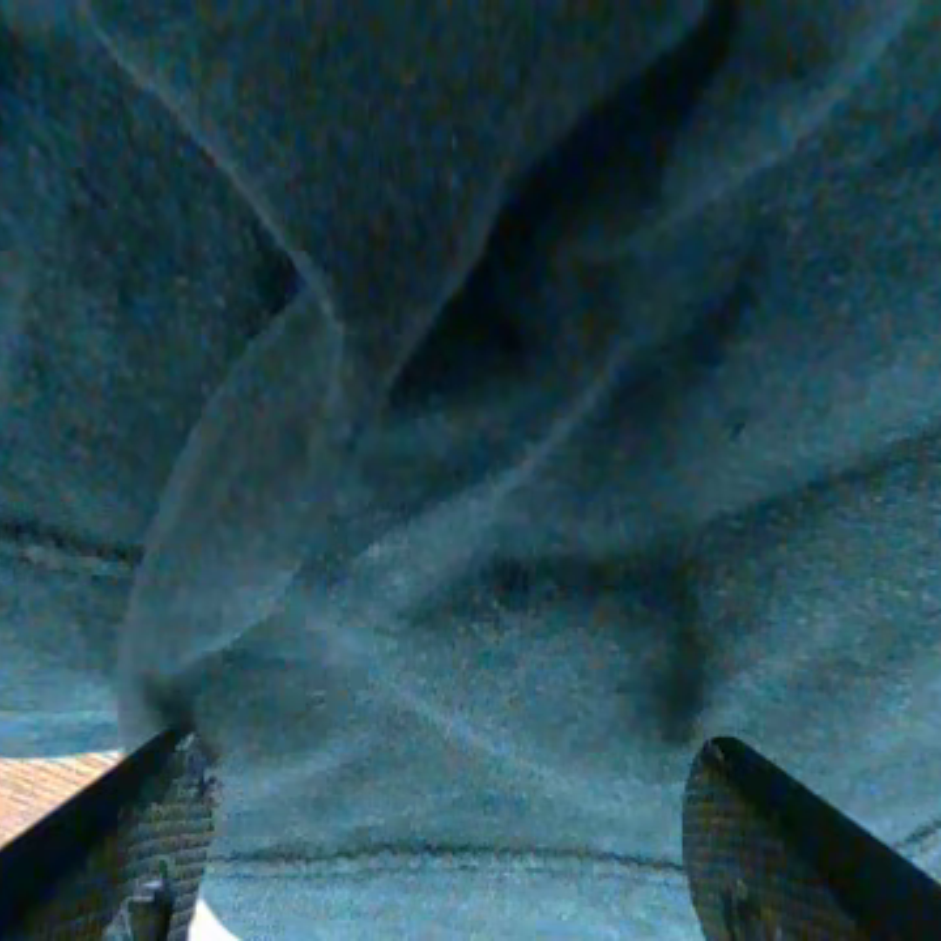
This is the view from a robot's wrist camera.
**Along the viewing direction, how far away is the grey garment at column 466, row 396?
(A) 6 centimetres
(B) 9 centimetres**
B

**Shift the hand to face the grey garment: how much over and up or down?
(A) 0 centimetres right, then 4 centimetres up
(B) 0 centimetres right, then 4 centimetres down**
A

